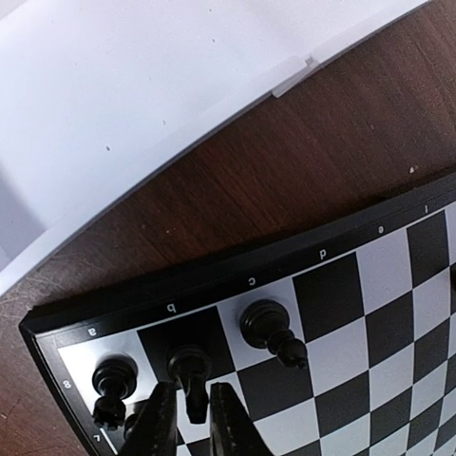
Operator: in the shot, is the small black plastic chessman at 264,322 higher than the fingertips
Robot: Yes.
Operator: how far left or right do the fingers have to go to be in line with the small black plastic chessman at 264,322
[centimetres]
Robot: Right by 2.6 centimetres.
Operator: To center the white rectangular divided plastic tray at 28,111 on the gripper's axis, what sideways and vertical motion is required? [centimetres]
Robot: Left by 6.7 centimetres; up by 8.3 centimetres.
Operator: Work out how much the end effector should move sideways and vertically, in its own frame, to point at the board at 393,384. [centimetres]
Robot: Right by 10.9 centimetres; down by 4.6 centimetres.
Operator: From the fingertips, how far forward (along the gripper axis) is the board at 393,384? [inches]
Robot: 1.1 inches.
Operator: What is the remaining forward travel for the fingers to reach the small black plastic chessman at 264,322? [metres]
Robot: 0.025 metres.
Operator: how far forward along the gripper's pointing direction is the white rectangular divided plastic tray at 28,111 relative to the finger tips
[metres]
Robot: 0.061 metres.
